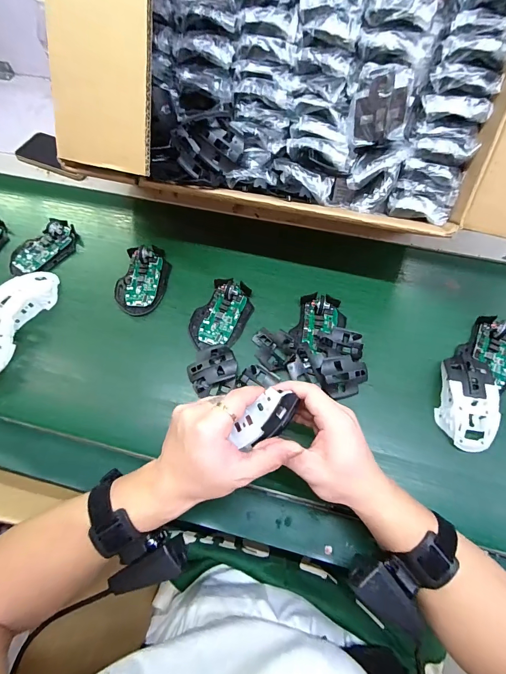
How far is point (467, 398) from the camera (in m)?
0.397
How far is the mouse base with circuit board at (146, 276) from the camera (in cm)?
50.8
